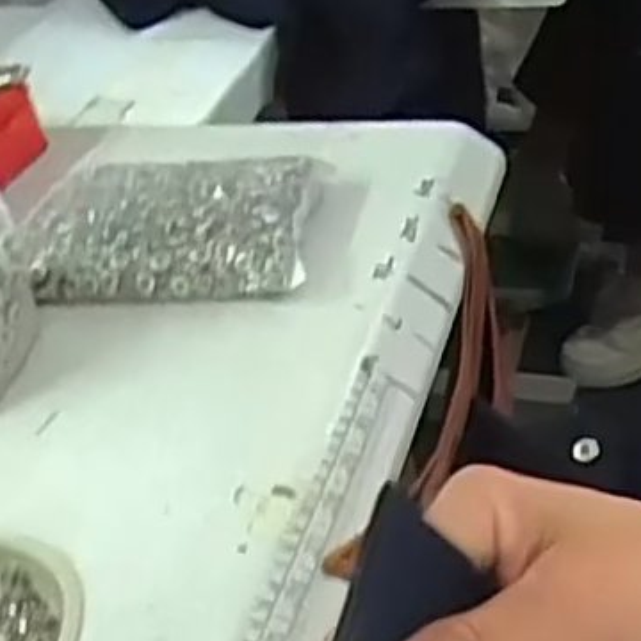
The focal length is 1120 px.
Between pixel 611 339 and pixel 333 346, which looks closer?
pixel 333 346

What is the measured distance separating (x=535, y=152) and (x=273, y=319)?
1.21 meters

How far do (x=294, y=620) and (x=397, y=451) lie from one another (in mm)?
120

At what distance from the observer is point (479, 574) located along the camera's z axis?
0.916ft

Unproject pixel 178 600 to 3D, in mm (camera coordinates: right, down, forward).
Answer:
(-56, 111, 457)

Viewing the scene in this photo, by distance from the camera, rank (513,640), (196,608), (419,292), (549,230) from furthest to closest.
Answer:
1. (549,230)
2. (419,292)
3. (196,608)
4. (513,640)

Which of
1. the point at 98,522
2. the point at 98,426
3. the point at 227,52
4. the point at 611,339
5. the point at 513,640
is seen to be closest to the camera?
the point at 513,640

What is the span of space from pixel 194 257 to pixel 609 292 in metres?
1.02

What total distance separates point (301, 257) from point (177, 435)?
0.13m

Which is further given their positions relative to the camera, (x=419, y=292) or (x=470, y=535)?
(x=419, y=292)

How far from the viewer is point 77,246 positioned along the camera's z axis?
650mm

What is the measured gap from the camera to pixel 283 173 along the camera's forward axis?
2.156 feet

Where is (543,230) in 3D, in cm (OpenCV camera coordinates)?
(37.7, -15.1, 185.1)

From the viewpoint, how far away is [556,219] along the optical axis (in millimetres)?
1839

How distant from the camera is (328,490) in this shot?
505 mm

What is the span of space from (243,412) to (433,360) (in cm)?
11.0

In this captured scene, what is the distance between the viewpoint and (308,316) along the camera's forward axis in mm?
594

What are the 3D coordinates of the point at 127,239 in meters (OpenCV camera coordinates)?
(-0.109, -0.047, 0.644)

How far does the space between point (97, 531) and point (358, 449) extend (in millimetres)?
123

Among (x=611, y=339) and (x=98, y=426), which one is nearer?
(x=98, y=426)

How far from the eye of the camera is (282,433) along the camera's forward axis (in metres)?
0.52

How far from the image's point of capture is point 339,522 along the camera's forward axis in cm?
49.5

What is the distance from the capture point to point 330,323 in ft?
1.93
